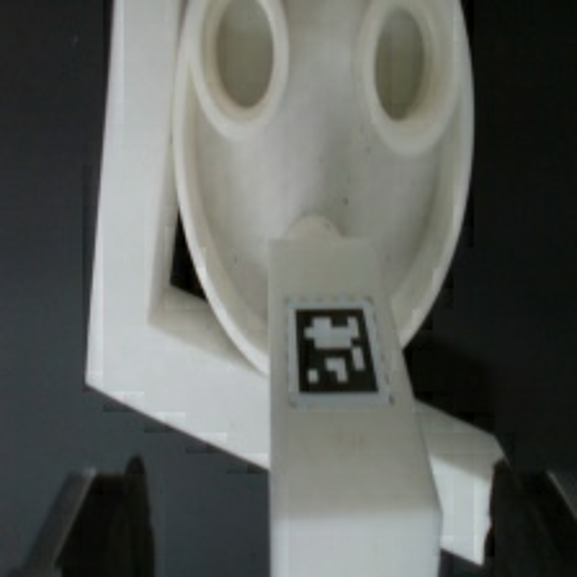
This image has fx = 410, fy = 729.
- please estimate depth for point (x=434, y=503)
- 85 mm
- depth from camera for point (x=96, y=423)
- 187 mm
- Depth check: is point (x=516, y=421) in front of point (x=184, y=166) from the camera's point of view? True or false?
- False
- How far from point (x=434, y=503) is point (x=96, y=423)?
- 157 mm
